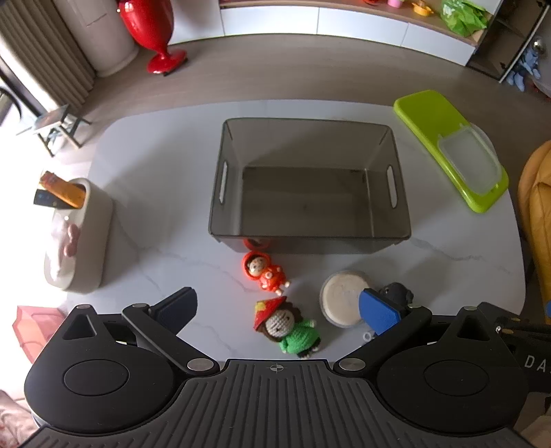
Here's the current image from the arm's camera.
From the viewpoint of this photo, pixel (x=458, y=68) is 118.7 centimeters away.
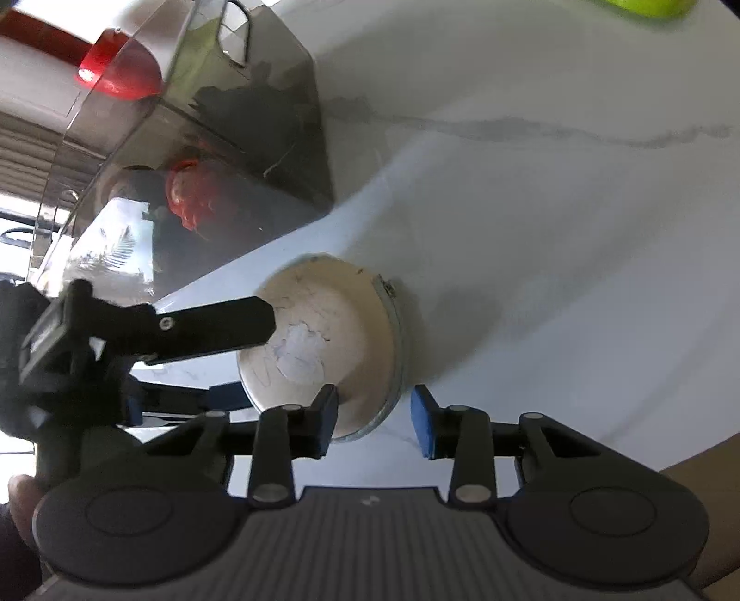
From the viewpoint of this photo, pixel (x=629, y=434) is 14.8 centimeters away.
